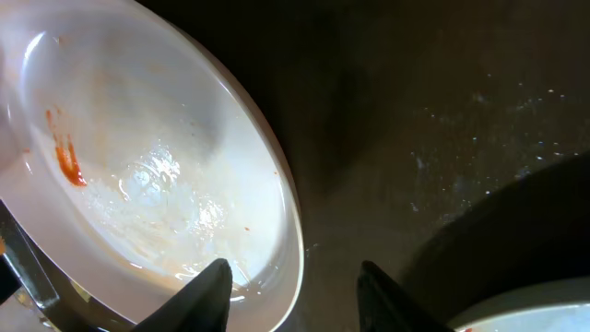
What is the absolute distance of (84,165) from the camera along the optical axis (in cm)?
16.9

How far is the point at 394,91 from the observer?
3.84 inches

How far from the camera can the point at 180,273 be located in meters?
0.179

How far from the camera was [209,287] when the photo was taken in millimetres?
74

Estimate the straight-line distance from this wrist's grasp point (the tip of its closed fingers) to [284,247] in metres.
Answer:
0.040

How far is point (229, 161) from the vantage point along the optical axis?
128 millimetres

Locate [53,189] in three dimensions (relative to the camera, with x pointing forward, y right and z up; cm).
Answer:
(18.8, -15.2, -1.6)

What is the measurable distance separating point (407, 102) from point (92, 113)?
5.74 inches

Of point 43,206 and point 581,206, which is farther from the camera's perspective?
point 43,206

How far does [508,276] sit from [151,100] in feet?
0.521

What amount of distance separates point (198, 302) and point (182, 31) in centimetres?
9.4

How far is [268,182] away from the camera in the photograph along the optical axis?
124 millimetres

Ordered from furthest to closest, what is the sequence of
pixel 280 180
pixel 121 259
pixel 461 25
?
1. pixel 121 259
2. pixel 280 180
3. pixel 461 25

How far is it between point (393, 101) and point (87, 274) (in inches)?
8.48

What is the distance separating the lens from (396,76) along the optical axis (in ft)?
0.312

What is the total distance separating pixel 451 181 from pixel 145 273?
18.8 cm

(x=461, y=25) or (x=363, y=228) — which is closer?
(x=461, y=25)

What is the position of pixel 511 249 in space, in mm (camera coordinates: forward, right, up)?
(106, 78, -30)

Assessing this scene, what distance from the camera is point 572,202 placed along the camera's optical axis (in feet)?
0.304

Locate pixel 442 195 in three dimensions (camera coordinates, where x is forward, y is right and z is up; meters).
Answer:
(0.107, 0.054, -0.011)

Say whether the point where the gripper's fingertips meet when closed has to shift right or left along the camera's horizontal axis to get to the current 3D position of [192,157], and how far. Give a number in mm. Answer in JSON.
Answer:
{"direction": "left", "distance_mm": 45}

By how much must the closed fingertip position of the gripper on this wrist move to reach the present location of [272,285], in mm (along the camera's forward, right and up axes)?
(52, -10, -24)

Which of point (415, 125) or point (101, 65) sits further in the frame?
point (101, 65)

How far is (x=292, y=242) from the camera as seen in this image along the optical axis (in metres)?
0.128

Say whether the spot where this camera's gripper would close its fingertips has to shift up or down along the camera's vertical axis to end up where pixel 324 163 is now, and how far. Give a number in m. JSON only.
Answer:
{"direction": "up", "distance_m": 0.035}

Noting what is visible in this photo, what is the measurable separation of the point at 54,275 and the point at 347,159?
287 millimetres

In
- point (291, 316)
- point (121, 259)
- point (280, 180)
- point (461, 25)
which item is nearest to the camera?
point (461, 25)
